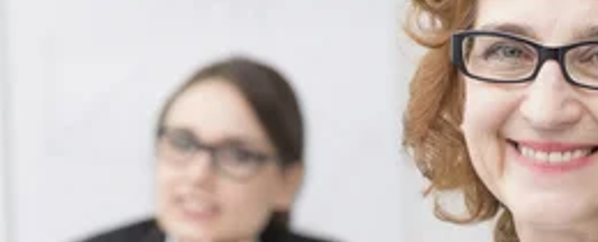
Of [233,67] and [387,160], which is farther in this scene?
[387,160]

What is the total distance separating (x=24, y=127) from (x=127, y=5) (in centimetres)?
38

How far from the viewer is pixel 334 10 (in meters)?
3.97

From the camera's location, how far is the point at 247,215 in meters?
3.35

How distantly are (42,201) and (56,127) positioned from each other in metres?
0.17

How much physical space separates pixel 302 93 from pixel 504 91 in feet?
8.34

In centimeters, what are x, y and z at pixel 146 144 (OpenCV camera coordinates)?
(-36, 5, 375)

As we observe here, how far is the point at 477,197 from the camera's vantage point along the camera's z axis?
1.61 metres

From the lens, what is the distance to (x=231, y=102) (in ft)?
10.9

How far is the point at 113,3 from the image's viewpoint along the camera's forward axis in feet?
12.3

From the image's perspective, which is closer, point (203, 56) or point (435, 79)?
point (435, 79)

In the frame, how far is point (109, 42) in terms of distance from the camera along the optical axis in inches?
148

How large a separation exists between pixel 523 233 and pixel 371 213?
2.54 metres

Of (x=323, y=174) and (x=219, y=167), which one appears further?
(x=323, y=174)

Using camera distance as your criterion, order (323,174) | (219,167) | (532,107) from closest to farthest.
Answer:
(532,107)
(219,167)
(323,174)

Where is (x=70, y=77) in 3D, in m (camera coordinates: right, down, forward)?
(-0.54, -0.10, 3.71)

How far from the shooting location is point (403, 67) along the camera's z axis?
413 centimetres

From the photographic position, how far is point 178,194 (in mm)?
3393

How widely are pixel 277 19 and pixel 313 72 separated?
0.16 metres

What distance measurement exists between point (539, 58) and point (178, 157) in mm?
2095

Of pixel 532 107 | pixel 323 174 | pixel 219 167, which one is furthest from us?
pixel 323 174

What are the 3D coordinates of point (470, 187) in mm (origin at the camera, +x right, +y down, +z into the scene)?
(174, 68, 1610)

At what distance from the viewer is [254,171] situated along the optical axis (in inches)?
131
